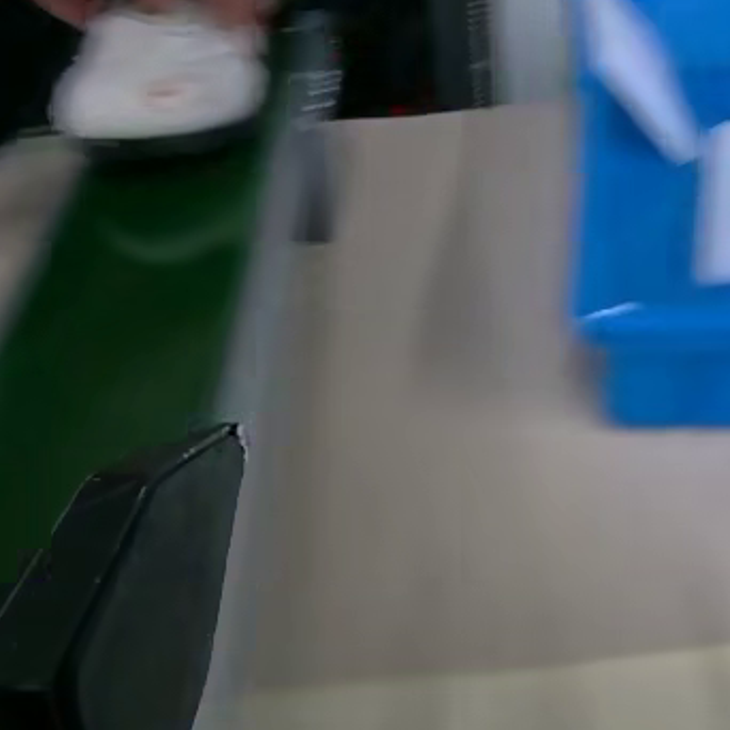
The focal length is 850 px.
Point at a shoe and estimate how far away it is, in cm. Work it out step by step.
Position in the image: (165, 71)
Opposite edges: (63, 77), (263, 64)
Span in the image = √((263 − 63)² + (77 − 64)²) = 200 px
Physical span ≈ 7.5 cm
Depth = focal length × physical span / span in the image = 850 × 7.5 / 200 = 31.9 cm
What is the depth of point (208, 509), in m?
0.090
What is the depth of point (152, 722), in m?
0.072
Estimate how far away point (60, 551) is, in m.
0.068
